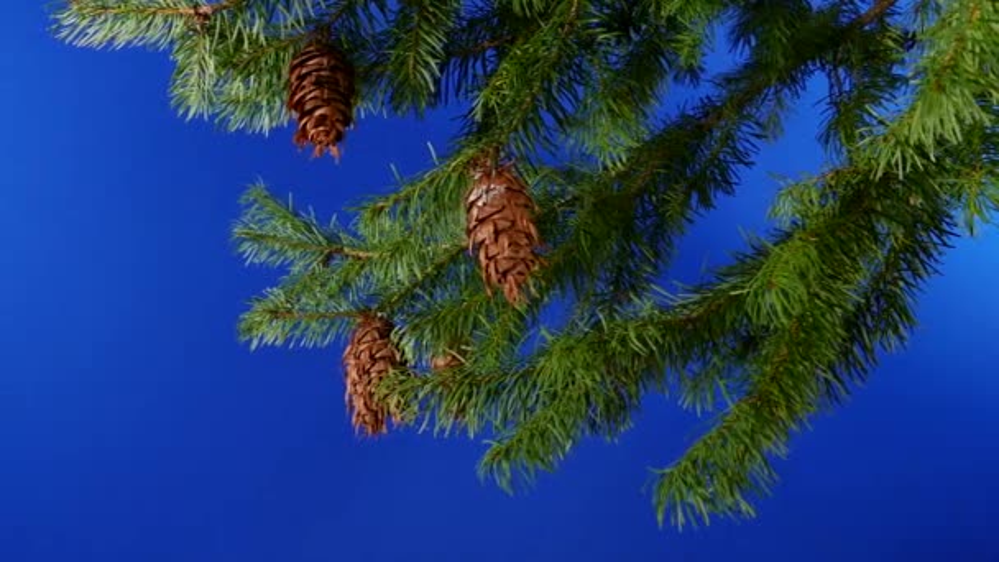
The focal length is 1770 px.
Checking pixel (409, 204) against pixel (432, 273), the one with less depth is pixel (409, 204).
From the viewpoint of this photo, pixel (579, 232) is 107 centimetres away.
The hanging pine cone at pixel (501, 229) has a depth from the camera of 91 centimetres.
